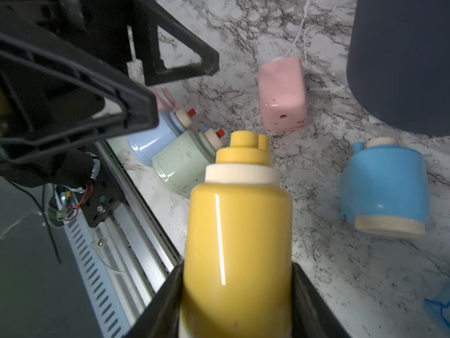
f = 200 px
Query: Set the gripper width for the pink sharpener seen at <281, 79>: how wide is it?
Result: Around 0.052 meters across.
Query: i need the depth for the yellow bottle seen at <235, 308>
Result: The yellow bottle seen at <235, 308> sits about 0.071 meters away.
